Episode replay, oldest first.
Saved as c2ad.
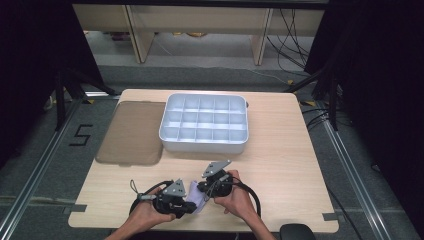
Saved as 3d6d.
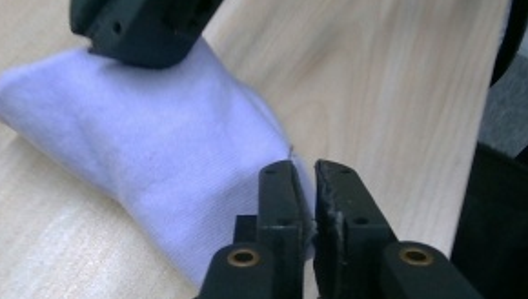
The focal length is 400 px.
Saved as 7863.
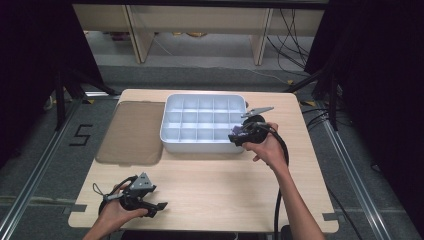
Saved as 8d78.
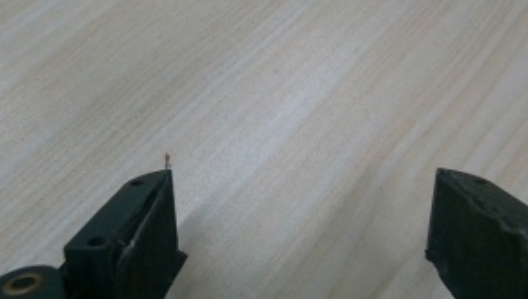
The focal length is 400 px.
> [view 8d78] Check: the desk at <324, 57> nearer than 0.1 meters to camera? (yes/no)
No
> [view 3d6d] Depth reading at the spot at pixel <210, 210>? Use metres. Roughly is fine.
0.09 meters
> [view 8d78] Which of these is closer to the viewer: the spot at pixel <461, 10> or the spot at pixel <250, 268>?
The spot at pixel <250, 268>
